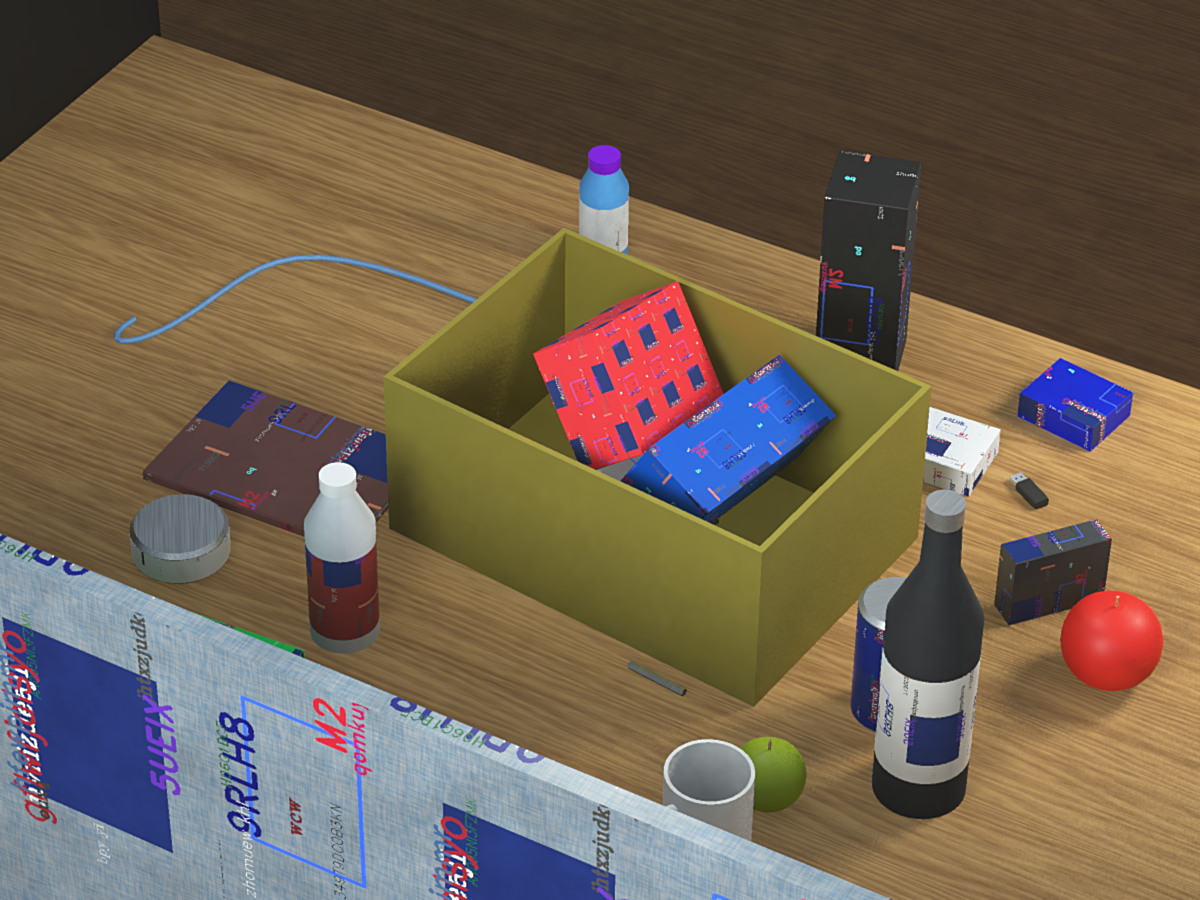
- Tell me how far into the scene the box near (x=733, y=443) sits, measured from the camera. Use centimeters. Digits only.
= 297
- I need to know which is nearer the camera, the point at (x=215, y=676) or the book near (x=268, y=457).
= point at (x=215, y=676)
- Could you estimate how far the bottle near (x=341, y=564) is from the camera, in centimeters? Digits only.
= 291
- How far off is the point at (x=922, y=180) from whoever took this picture, in centimeters? Digits only.
= 494
- Which of these is closer to the viewer: the point at (x=635, y=345) or the point at (x=291, y=29)?
= point at (x=635, y=345)
- Estimate the distance between the camera and the point at (x=542, y=264). Use centimeters. Digits only.
= 314
- At what distance from the camera does the point at (x=906, y=509) appear, in centimeters? Digits only.
= 305
